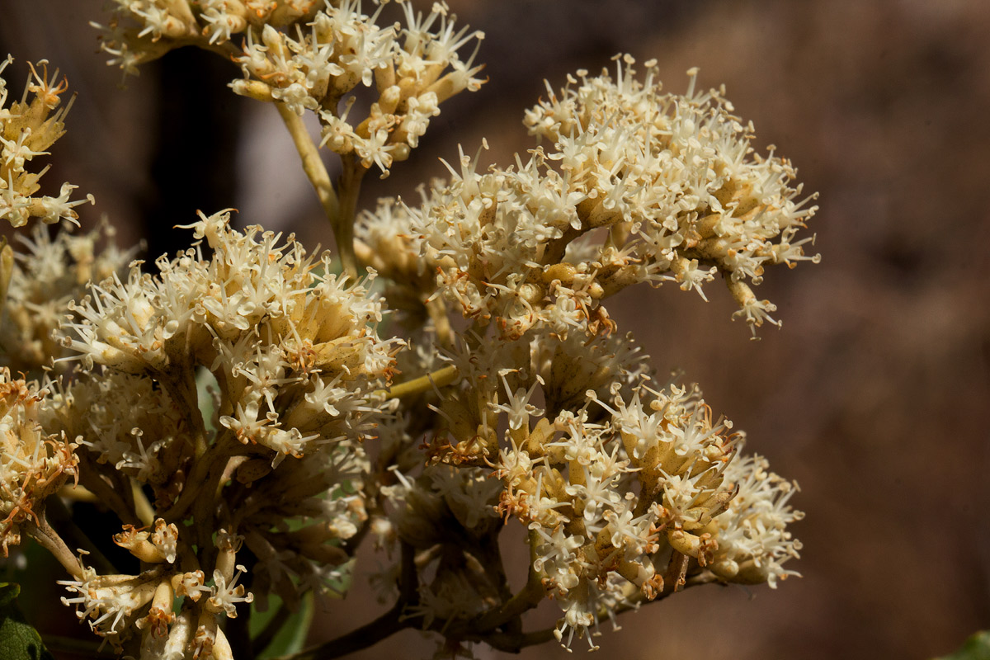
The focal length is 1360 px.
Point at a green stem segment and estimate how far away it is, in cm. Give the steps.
Position in the image: (327, 186)
Opposite edges: (283, 103), (356, 275)
Apparent size = √((356 - 283)² + (275 - 103)²) = 187 px
Real size ≈ 2.5 cm
Distance from the camera = focal length · real size / apparent size = 1360 · 2.5 / 187 = 18.2 cm
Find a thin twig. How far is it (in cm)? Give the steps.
Position in the image: (421, 383)
Opposite edges: (375, 393), (456, 372)
Apparent size = √((456 - 375)² + (393 - 372)²) = 84 px
Real size ≈ 1.1 cm
Distance from the camera = focal length · real size / apparent size = 1360 · 1.1 / 84 = 17.8 cm
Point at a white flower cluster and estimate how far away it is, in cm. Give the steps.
Position in the image: (600, 209)
Opposite edges: (362, 253), (794, 174)
Apparent size = √((794 - 362)² + (253 - 174)²) = 439 px
Real size ≈ 5.4 cm
Distance from the camera = focal length · real size / apparent size = 1360 · 5.4 / 439 = 16.7 cm
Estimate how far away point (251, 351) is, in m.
0.158
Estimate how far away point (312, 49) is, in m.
0.177
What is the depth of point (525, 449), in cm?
16.8
